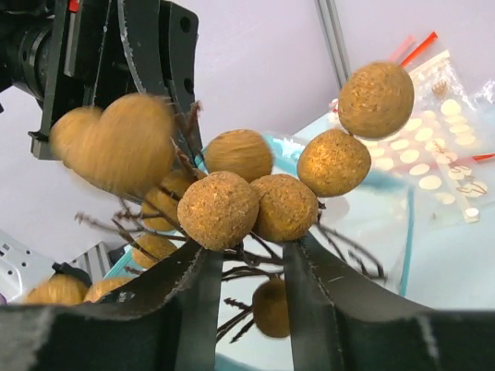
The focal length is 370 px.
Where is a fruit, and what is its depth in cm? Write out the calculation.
Pixel: (287, 214)
Endpoints: (260, 209), (318, 205)
Size in the image = sqrt((318 - 260)^2 + (209 - 205)^2) = 58 px
Real size ≈ 1.8 cm
Distance = focal length * real size / size in the image = 370 * 1.8 / 58 = 11.5 cm
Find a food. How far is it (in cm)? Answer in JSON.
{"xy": [217, 208], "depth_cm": 10.4}
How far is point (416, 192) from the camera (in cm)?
55.2
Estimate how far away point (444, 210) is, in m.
0.502
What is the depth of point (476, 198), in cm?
50.1
